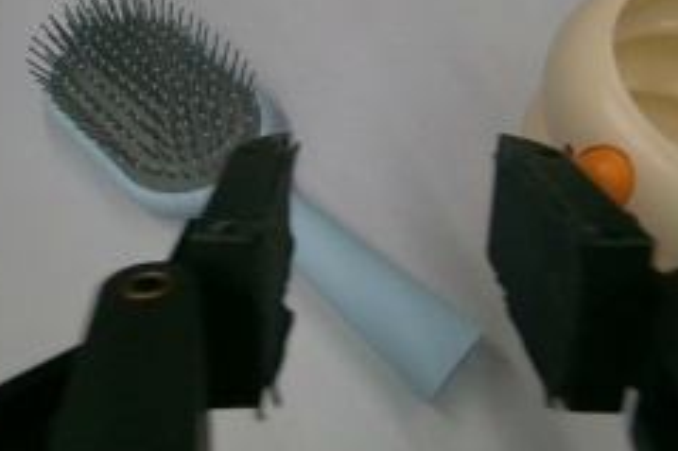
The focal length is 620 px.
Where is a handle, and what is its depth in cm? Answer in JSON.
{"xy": [409, 324], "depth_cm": 20.1}
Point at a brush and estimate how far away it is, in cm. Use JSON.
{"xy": [157, 103], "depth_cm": 24.8}
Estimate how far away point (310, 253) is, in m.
0.23
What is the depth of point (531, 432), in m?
0.20
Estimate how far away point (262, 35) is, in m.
0.31
